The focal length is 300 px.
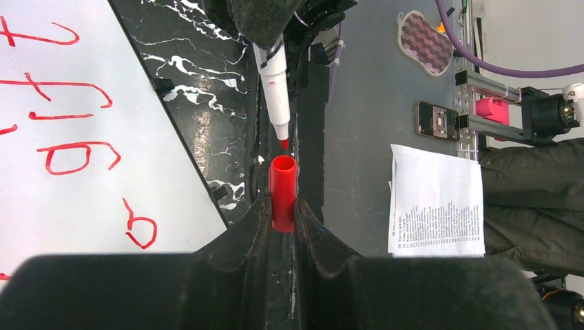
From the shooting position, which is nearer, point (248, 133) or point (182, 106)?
point (182, 106)

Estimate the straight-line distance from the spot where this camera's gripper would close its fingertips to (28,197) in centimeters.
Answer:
20.4

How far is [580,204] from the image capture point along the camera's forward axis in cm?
78.2

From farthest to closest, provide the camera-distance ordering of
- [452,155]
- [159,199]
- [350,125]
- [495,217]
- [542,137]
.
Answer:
[495,217], [542,137], [452,155], [350,125], [159,199]

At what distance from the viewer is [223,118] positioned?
0.423 m

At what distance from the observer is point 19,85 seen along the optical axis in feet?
0.783

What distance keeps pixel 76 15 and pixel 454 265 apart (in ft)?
1.275

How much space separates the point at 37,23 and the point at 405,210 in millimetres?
599

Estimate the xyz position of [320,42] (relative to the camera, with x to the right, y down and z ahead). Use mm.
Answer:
(59, -216, 514)

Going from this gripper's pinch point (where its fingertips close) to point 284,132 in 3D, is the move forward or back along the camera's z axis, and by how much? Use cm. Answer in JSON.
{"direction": "back", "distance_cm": 3.2}

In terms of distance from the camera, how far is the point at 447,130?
0.661 m

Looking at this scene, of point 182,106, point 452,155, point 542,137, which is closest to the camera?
point 182,106

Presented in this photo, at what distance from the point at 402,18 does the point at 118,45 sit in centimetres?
54.6

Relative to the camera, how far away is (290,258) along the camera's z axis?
1.510 ft

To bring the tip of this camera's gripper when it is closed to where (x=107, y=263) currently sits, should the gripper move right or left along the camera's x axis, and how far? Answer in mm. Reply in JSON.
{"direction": "left", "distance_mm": 18}

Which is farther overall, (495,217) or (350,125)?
(495,217)

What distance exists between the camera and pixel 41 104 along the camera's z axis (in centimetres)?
24.7

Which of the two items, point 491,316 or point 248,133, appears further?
point 248,133

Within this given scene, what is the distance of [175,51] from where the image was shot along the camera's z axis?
397mm

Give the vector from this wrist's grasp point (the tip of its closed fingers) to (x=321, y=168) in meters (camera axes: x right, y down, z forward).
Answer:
(0.060, -0.016, 0.348)

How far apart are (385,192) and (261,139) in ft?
0.883

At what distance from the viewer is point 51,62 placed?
0.264 meters

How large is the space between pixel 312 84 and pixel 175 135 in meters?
0.249

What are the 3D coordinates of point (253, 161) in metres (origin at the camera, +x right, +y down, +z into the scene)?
(-0.049, -0.009, 0.442)

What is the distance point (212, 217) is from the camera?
36.2cm

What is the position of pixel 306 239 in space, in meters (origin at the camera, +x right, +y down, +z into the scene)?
(0.006, 0.022, 0.091)

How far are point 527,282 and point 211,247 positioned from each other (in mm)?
71
